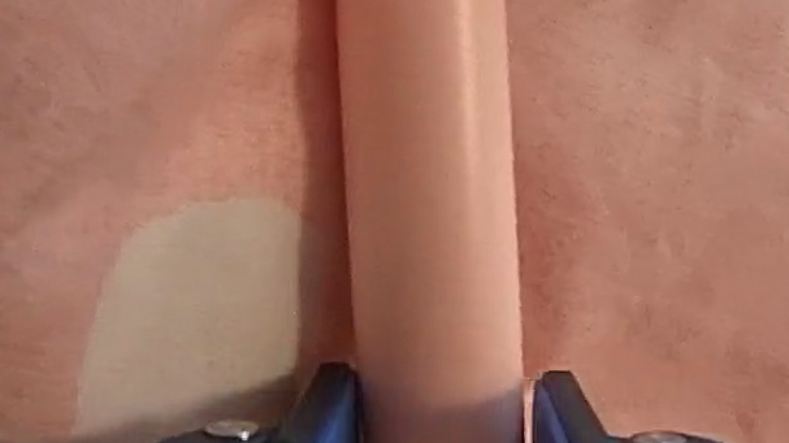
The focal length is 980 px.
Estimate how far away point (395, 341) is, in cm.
12.8
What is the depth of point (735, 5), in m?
0.192
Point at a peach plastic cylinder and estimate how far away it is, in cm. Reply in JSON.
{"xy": [429, 199], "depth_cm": 12.5}
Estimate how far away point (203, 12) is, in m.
0.113
